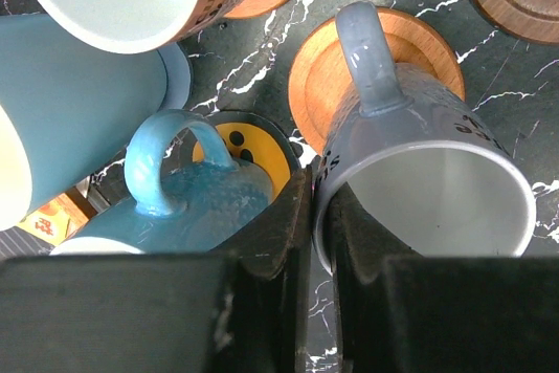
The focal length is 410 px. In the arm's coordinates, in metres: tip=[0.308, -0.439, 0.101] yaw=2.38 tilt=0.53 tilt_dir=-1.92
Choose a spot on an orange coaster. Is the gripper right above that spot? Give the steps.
Orange coaster: pixel (319, 83)
Where the gripper would land: (359, 112)
Offset right in the image ≈ -0.020 m
Offset up in the image ≈ 0.017 m
Image right, in the arm's axes = (cos(yaw), sin(yaw)) = (cos(2.38), sin(2.38)) = (-0.724, 0.690)
Image up, in the arm's axes = (-sin(yaw), cos(yaw)) = (-0.690, -0.724)
Move = offset right · image right + offset up · image up = -0.020 · (-0.724, 0.690) + 0.017 · (-0.690, -0.724) = (0.003, -0.026) m
New position = tip + move = (0.308, -0.439) + (0.003, -0.026) = (0.311, -0.465) m
Length of the move = √(0.003² + (-0.026)²) = 0.026 m
Lined up (within 0.02 m)? 0.026 ≥ 0.02, so no
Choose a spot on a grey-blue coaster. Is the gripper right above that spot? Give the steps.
Grey-blue coaster: pixel (176, 79)
Where the gripper would land: (359, 112)
Offset right in the image ≈ -0.107 m
Offset up in the image ≈ 0.012 m
Image right, in the arm's axes = (cos(yaw), sin(yaw)) = (cos(2.38), sin(2.38)) = (-0.724, 0.690)
Image up, in the arm's axes = (-sin(yaw), cos(yaw)) = (-0.690, -0.724)
Move = offset right · image right + offset up · image up = -0.107 · (-0.724, 0.690) + 0.012 · (-0.690, -0.724) = (0.069, -0.083) m
New position = tip + move = (0.308, -0.439) + (0.069, -0.083) = (0.377, -0.522) m
Length of the move = √(0.069² + (-0.083)²) = 0.108 m
Lined up (within 0.02 m)? 0.108 ≥ 0.02, so no
